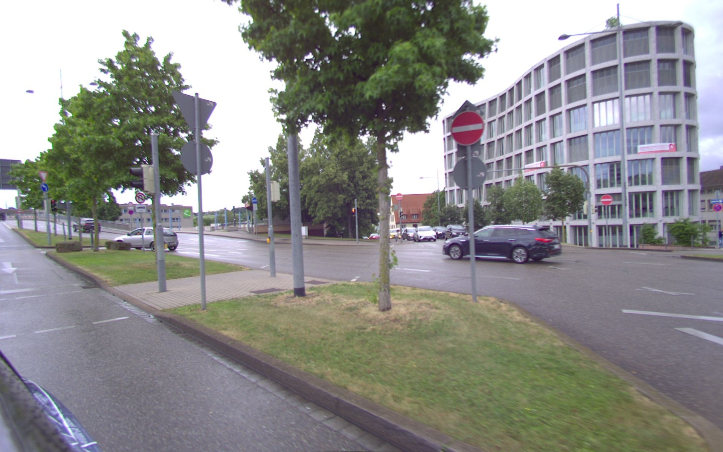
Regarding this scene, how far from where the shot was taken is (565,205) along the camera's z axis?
2933 cm

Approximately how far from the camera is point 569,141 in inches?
1893

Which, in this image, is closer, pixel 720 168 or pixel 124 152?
pixel 124 152

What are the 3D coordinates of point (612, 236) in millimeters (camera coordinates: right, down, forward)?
(30477, 1373, 44575)

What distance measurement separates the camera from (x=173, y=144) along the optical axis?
43.7 feet

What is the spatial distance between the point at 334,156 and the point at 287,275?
77.3 ft

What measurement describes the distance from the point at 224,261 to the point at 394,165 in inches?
534

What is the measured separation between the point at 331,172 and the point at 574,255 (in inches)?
868

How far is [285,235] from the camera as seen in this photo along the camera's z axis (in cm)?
4133

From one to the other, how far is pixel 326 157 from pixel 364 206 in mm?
5710

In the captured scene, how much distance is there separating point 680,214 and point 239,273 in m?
51.0

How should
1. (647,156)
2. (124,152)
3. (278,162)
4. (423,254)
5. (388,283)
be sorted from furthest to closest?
(647,156), (278,162), (423,254), (124,152), (388,283)

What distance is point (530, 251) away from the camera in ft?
45.7

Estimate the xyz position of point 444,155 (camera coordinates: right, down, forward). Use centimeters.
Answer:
(1848, -1394, 7787)

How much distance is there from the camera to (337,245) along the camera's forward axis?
29927 mm

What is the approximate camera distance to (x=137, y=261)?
50.1 ft

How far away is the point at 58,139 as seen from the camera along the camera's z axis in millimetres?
18091

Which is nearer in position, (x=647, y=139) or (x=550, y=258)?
(x=550, y=258)

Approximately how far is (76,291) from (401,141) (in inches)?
352

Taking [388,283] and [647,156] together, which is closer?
[388,283]

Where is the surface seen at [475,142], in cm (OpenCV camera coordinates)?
(210, -141, 660)

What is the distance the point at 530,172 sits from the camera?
2146 inches

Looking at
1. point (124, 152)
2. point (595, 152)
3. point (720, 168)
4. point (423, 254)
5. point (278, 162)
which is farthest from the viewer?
point (720, 168)
